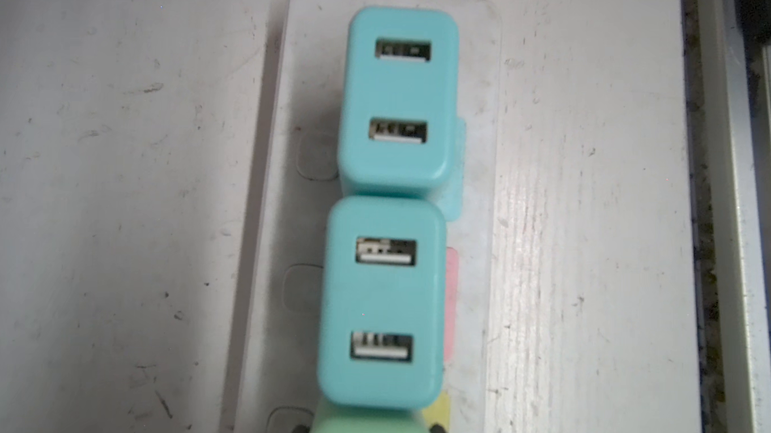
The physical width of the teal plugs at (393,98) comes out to 3 centimetres.
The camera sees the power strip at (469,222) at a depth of 15 centimetres.
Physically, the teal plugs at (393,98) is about 4 centimetres in length.
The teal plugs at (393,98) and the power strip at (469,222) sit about 7 centimetres from each other.
